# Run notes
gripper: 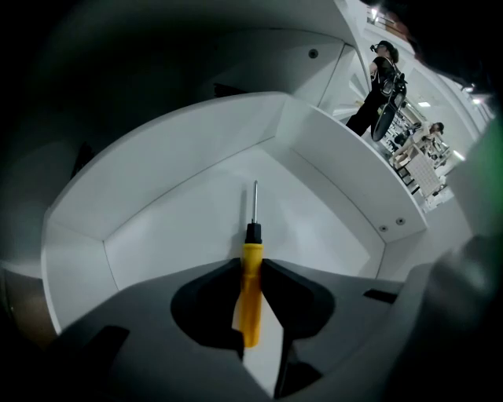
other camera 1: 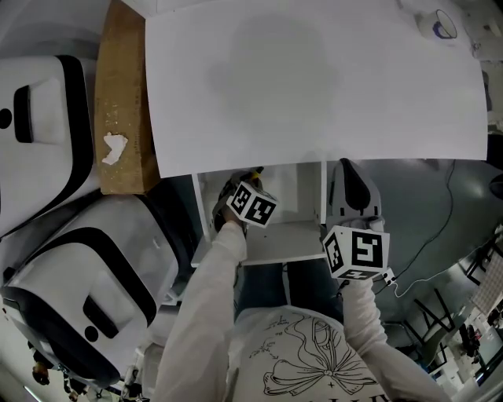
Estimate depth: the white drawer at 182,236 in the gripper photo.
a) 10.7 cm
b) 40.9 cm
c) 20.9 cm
a
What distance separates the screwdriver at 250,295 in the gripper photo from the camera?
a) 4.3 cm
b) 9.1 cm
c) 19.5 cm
b
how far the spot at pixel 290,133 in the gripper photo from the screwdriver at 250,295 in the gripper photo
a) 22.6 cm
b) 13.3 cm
a
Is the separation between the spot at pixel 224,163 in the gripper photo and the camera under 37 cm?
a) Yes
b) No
a
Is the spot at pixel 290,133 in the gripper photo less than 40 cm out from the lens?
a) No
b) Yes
b
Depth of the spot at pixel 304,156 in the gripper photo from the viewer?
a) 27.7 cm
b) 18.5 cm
b
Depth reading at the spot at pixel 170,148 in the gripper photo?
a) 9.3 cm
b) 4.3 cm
a
